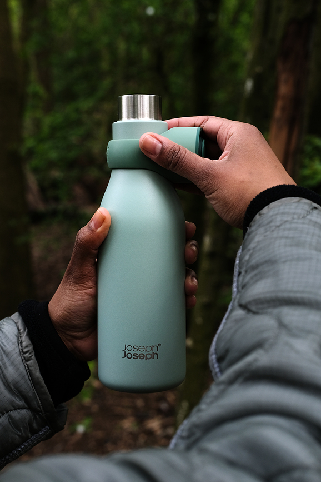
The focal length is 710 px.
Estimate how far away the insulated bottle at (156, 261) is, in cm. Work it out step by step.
Edge pixels: (159, 96), (134, 393)
Actual span ≈ 24.1 cm
Span in pixels = √((159 - 134)² + (393 - 96)²) = 298 px
Distance from the camera = focal length · actual span / span in pixels = 710 · 24.1 / 298 = 57.4 cm
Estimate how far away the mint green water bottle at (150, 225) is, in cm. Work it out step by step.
Edge pixels: (159, 96), (134, 391)
Actual span ≈ 23.9 cm
Span in pixels = √((159 - 134)² + (391 - 96)²) = 296 px
Distance from the camera = focal length · actual span / span in pixels = 710 · 23.9 / 296 = 57.3 cm
